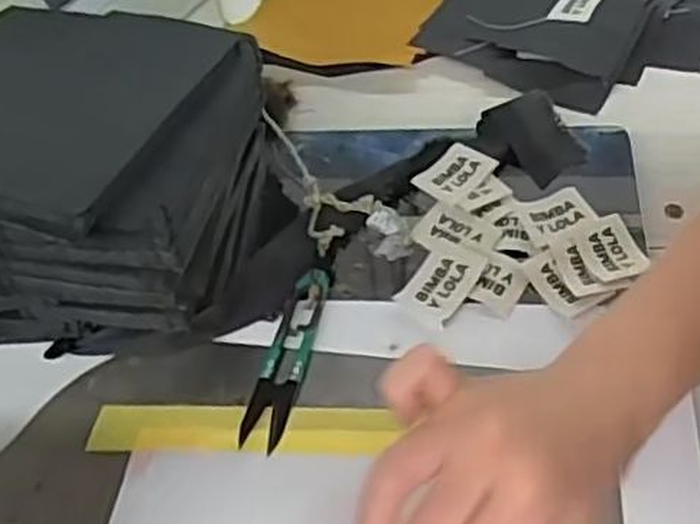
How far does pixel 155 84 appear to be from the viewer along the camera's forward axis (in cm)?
45.0

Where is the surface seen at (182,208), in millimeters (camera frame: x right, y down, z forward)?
(-83, -28, 437)

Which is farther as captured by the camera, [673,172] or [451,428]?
[673,172]

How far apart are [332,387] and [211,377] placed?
0.067 m

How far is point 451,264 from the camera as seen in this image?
483 millimetres

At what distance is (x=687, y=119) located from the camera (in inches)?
22.36

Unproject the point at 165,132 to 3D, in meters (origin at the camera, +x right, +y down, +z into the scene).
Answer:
(-0.090, -0.065, 0.426)

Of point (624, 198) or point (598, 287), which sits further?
point (624, 198)

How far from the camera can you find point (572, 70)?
0.600 meters

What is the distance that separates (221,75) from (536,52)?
0.847 ft

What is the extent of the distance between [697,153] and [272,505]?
356mm

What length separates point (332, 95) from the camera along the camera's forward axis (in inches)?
24.32

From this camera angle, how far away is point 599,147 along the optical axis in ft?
1.784

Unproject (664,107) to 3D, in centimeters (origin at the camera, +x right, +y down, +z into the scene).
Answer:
(22.7, -11.0, 57.6)

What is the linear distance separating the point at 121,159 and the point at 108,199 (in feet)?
0.088

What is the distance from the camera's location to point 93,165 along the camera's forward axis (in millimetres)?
429

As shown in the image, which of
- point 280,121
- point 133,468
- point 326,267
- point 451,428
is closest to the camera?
point 451,428

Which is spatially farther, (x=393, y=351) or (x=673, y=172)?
(x=673, y=172)

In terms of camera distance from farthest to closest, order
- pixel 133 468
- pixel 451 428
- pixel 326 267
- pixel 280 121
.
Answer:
1. pixel 280 121
2. pixel 326 267
3. pixel 133 468
4. pixel 451 428

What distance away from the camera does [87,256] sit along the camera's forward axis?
445 millimetres

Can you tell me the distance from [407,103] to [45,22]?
24.0 cm

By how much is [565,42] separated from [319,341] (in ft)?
1.015

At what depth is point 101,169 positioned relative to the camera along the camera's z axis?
428 millimetres
